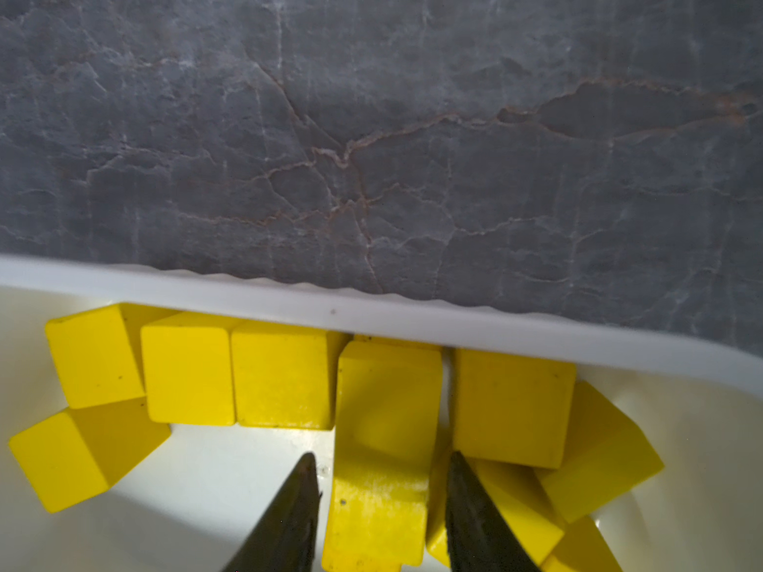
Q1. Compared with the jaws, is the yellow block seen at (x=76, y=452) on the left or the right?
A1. left

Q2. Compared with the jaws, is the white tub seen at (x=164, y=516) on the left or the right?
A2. left

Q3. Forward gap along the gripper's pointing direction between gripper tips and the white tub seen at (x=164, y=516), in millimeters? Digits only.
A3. 26

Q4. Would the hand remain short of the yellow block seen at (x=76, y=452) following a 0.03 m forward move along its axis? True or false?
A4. False

